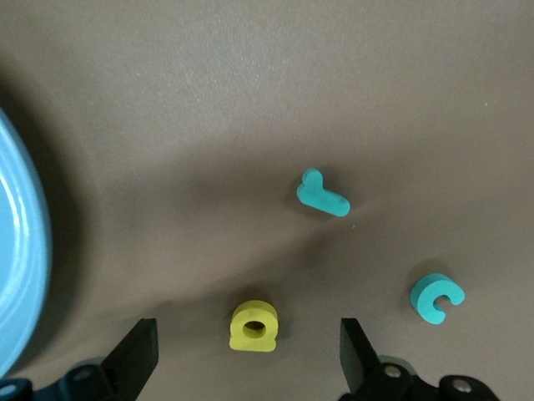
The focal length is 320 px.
left/right shift for the blue plate at (25, 223): Left: 0.10 m
Up/down to aim the gripper at the blue plate at (25, 223) (camera frame): Up
sensor-to-blue plate at (25, 223) distance: 0.14 m
